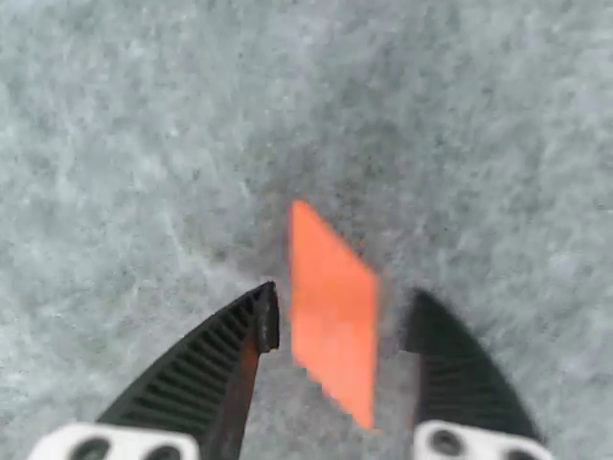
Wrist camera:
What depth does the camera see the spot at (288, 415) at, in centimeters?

Depth: 14.5 cm.

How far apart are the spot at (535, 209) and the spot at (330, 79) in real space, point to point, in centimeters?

roughly 7.7 cm

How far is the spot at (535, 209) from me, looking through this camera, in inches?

About 5.5 in.

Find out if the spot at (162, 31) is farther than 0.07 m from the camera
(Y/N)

Y

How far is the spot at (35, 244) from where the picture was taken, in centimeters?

I'd say 14.3 cm.

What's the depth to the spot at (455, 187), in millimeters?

About 139 mm.

